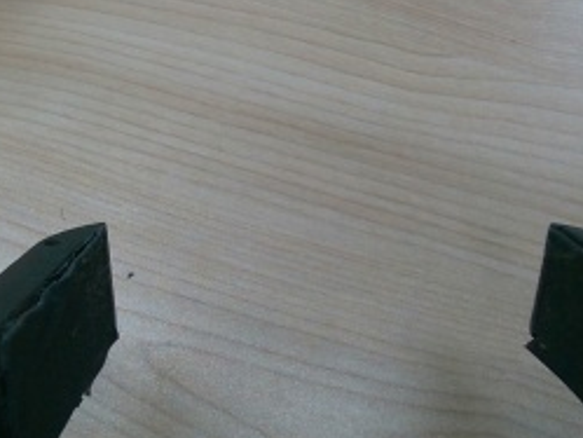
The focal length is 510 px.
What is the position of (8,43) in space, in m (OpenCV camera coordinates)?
(-0.098, -0.061, 0.172)

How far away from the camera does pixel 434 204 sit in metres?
0.143

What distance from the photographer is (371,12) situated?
18.8cm

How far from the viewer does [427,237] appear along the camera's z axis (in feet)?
0.450

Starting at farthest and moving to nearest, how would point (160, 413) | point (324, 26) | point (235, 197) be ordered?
point (324, 26) > point (235, 197) > point (160, 413)

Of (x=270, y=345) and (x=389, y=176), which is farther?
(x=389, y=176)

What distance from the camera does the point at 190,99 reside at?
0.161 metres

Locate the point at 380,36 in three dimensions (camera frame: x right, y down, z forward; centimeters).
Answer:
(3.2, -6.5, 18.1)

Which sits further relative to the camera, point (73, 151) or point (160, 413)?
point (73, 151)

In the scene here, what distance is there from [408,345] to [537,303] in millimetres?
34

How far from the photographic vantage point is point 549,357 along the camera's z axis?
9.4 centimetres

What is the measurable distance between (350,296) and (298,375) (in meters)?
0.024

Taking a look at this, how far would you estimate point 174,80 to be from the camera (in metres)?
0.165

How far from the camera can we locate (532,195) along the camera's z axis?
0.146m

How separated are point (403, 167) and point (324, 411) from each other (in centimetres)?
7.3

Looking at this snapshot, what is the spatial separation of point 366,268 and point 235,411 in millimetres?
48

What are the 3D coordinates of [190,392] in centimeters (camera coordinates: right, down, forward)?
(-2.2, 3.9, 11.3)

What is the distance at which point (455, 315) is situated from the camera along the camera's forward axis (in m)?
0.125

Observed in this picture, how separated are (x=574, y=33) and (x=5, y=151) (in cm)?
19.8

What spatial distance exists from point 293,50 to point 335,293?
91mm

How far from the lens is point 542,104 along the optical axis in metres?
0.166

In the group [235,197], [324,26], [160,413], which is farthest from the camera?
[324,26]

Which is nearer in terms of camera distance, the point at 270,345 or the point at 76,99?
the point at 270,345
